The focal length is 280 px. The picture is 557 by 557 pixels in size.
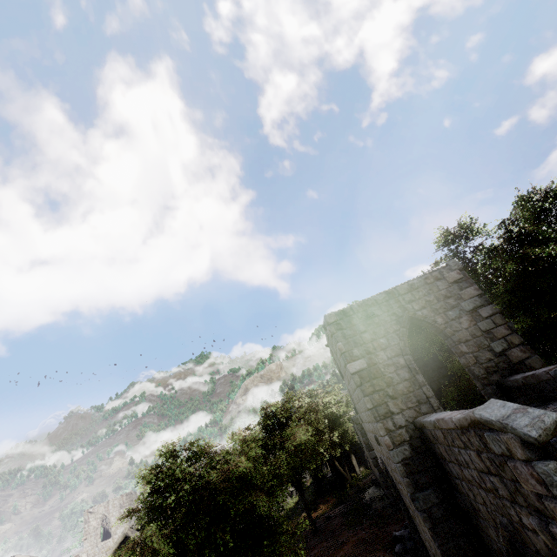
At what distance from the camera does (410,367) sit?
995 cm

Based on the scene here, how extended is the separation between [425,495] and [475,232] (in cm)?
1049

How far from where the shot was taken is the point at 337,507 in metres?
21.2

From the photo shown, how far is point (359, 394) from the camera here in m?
10.8

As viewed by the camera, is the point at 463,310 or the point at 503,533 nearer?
the point at 503,533

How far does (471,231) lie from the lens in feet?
41.2

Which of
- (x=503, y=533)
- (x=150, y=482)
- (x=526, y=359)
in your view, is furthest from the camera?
(x=526, y=359)

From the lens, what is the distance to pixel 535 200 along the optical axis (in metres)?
12.6

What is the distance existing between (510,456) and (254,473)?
23.5 ft

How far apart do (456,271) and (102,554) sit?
52.8 m

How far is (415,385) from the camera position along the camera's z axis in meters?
9.73

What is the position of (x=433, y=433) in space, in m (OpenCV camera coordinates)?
(4.32, 4.32, 7.74)

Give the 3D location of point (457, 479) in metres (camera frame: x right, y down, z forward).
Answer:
(4.75, 5.32, 7.39)

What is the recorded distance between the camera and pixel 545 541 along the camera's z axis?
4.43 meters

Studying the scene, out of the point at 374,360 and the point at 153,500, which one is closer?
the point at 153,500

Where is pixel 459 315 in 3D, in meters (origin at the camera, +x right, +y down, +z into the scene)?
(6.88, 1.40, 10.55)

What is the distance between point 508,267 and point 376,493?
18.7m

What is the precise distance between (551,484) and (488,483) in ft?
7.97

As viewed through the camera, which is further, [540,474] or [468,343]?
[468,343]

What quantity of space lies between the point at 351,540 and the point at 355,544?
865 mm

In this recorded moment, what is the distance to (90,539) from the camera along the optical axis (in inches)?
1451

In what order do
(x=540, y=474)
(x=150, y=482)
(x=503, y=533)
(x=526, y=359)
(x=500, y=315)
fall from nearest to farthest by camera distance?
(x=540, y=474), (x=503, y=533), (x=150, y=482), (x=526, y=359), (x=500, y=315)

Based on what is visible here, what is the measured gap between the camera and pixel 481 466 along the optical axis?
568 cm
